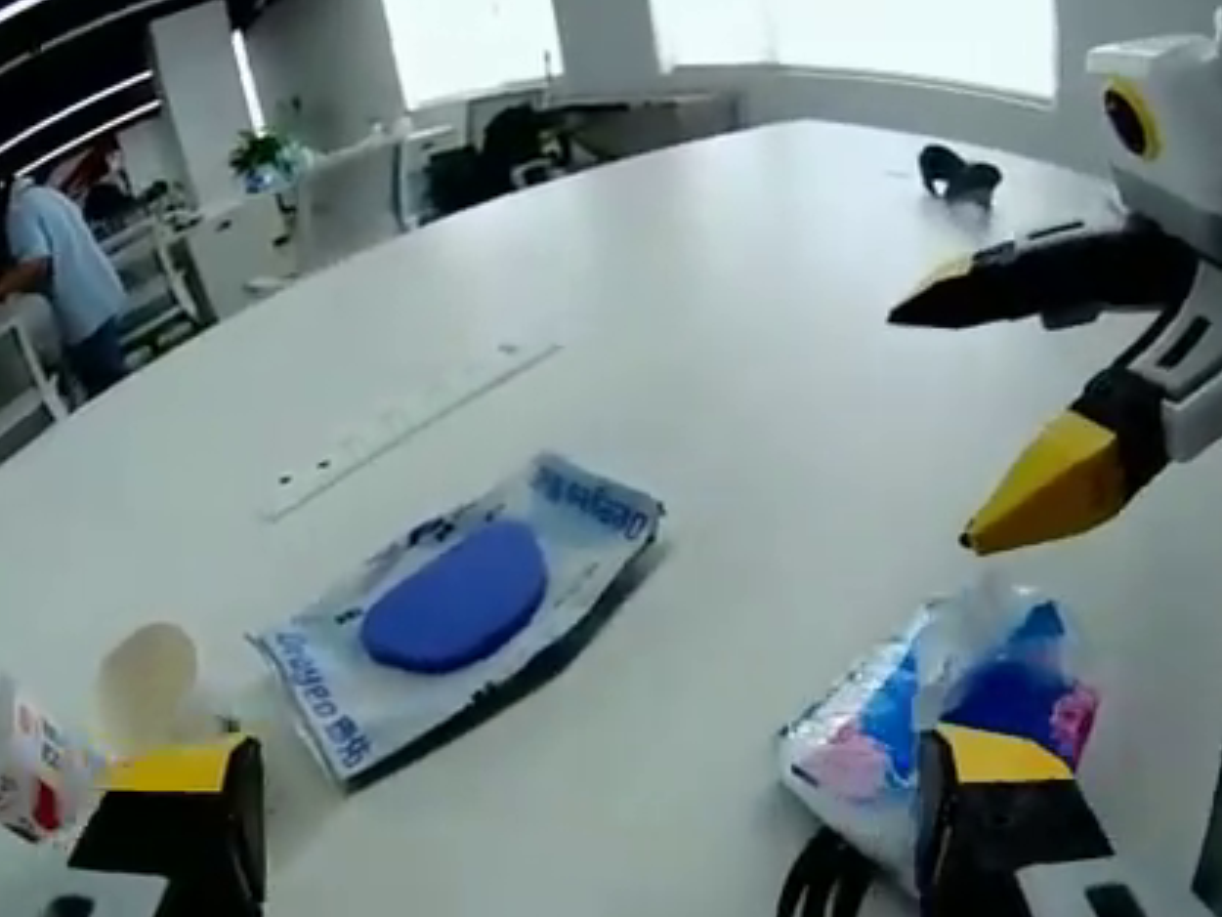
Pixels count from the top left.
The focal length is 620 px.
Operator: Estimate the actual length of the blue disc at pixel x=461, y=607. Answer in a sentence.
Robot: It measures roughly 10.2 cm.
